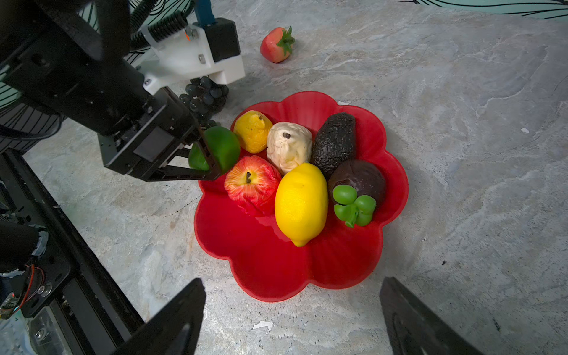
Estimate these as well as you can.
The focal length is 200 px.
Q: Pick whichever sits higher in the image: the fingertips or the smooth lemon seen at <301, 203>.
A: the smooth lemon seen at <301, 203>
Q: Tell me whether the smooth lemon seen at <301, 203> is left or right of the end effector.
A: right
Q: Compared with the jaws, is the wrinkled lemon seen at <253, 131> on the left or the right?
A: left
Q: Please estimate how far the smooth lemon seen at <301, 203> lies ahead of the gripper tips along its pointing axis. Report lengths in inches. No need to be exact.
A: approx. 5 inches
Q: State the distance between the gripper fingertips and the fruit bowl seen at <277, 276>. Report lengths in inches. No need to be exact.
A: approx. 5 inches
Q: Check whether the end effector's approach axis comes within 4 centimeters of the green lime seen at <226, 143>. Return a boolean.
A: false
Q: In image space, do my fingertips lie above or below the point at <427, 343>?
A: above
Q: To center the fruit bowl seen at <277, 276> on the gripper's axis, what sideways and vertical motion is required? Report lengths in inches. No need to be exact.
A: left 1 inch, then down 4 inches
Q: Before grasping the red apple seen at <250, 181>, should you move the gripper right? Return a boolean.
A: false
